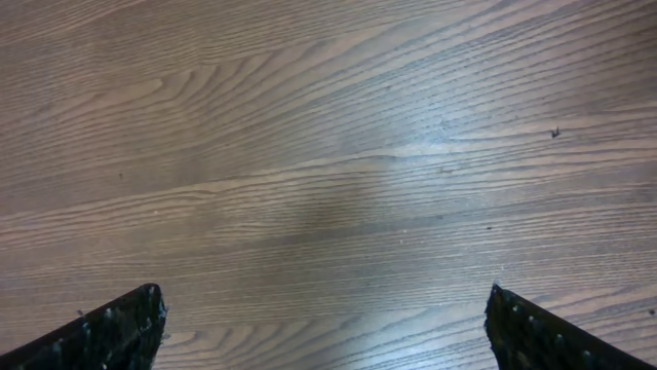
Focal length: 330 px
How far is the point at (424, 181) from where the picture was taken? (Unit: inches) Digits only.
12.9

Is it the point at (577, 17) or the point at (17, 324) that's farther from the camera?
point at (17, 324)

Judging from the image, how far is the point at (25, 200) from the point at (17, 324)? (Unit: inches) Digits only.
6.0

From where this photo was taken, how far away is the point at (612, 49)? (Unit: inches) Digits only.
11.8

